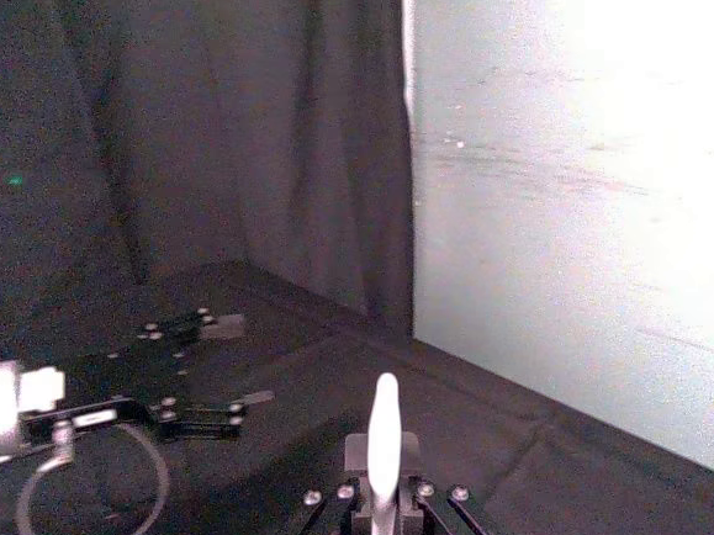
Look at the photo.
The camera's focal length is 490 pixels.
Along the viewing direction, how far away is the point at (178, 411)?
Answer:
I'd estimate 31.3 cm.
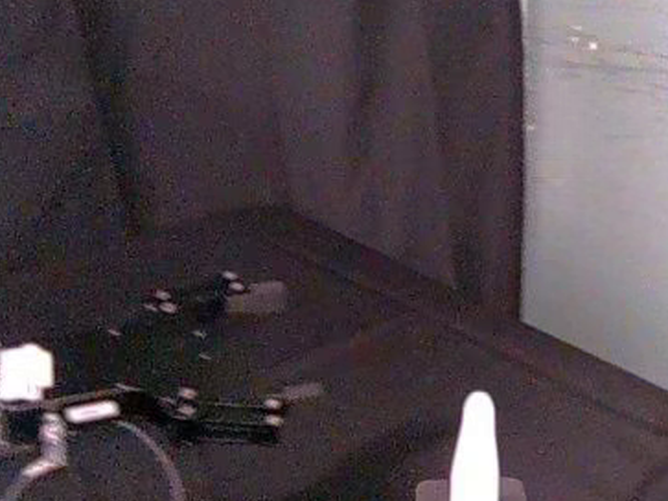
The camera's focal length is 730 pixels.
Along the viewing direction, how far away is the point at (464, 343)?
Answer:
I'd estimate 59.3 cm.
